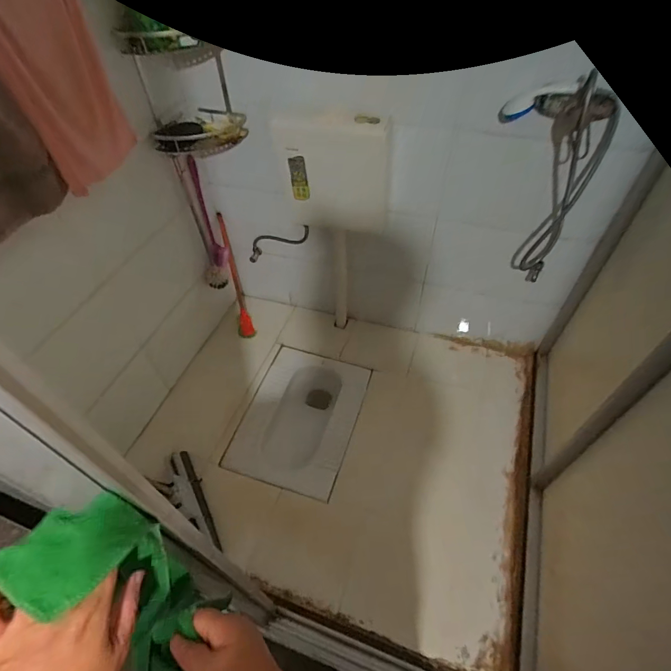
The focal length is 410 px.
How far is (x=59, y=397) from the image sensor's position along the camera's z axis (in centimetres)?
117.3

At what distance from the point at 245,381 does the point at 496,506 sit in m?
1.028

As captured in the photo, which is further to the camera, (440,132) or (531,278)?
(531,278)

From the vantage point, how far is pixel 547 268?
5.592ft

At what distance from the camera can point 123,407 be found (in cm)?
138.9

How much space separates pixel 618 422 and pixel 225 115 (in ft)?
4.632

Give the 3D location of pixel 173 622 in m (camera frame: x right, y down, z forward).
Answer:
(-0.154, 0.272, 0.387)

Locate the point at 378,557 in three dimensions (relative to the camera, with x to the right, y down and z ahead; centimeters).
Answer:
(13.2, 68.2, 125.7)

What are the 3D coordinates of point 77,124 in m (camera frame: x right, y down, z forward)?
(-0.578, -0.473, 0.915)

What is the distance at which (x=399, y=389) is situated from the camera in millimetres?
1713

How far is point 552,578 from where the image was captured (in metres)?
1.131

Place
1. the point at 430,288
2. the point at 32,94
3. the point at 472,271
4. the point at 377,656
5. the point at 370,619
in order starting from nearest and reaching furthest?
the point at 32,94
the point at 377,656
the point at 370,619
the point at 472,271
the point at 430,288

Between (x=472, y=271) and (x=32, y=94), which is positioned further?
(x=472, y=271)

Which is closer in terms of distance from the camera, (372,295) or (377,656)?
(377,656)

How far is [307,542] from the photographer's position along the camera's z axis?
4.300ft

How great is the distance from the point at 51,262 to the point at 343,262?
3.217 feet

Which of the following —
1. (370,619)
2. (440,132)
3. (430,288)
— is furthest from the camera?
(430,288)

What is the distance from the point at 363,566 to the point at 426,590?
0.193m

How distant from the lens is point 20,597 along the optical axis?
0.303 metres

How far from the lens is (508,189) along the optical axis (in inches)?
54.49

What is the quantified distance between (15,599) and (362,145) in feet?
3.963

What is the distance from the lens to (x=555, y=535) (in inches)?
45.28

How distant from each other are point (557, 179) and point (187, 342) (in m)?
1.412
